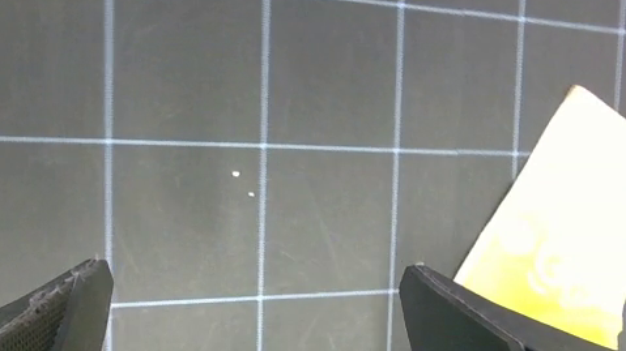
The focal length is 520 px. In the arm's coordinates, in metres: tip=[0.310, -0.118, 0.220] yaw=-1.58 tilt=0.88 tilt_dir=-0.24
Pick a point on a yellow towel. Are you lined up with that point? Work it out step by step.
Yellow towel: at (558, 252)
Going straight down, the gripper lands at: (178, 231)
Error right in the picture ≈ 0.315 m
Error up in the picture ≈ -0.024 m
Picture right, in the arm's axes = (cos(yaw), sin(yaw)) = (cos(-1.58), sin(-1.58)) = (-0.009, -1.000)
Picture up, in the arm's axes = (-sin(yaw), cos(yaw)) = (1.000, -0.009)
Move = error right × picture right + error up × picture up = 0.315 × (-0.009, -1.000) + (-0.024) × (1.000, -0.009) = (-0.027, -0.315) m
Target = tip + move = (0.310, -0.118) + (-0.027, -0.315) = (0.283, -0.433) m
Distance to move = √((-0.027)² + (-0.315)²) = 0.316 m
Lined up (within 0.02 m)? 0.316 ≥ 0.02, so no
